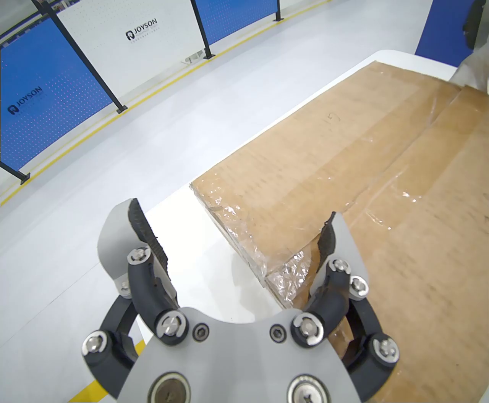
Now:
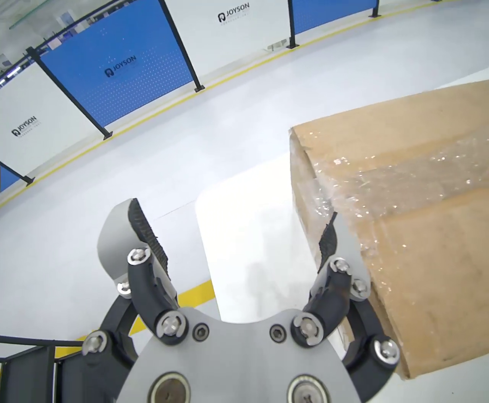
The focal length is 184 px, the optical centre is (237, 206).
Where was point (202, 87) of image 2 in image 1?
[125, 108]
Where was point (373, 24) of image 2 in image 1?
[278, 28]
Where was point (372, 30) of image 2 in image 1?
[278, 33]
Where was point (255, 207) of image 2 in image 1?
[176, 241]
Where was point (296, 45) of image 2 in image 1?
[212, 55]
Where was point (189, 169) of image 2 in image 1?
[126, 197]
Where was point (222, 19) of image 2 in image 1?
[131, 37]
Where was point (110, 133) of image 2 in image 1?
[27, 176]
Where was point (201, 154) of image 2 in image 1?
[137, 179]
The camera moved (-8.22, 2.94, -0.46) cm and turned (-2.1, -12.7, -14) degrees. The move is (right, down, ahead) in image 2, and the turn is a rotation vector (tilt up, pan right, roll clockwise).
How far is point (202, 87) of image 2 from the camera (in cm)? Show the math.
Match in image 1: (125, 108)
Lens distortion: small
Without the rotation = (125, 108) rotated by (2.1, 12.7, 14) degrees = (198, 90)
Disparity in x = 198 − 202 = -4 px, too small to triangulate
Depth ≈ 246.0 cm
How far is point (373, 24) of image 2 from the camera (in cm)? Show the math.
Match in image 1: (278, 28)
Lens distortion: too large to triangulate
Depth ≈ 231.2 cm
